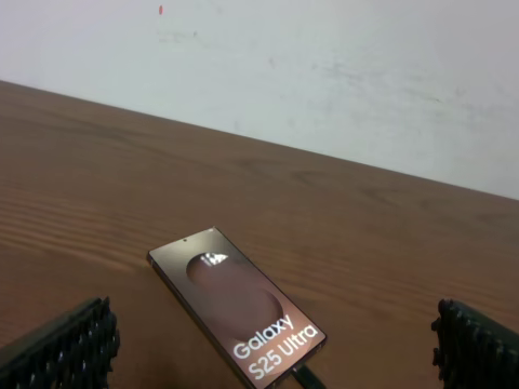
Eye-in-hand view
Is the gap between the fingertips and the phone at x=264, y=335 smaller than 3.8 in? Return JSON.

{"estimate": false}

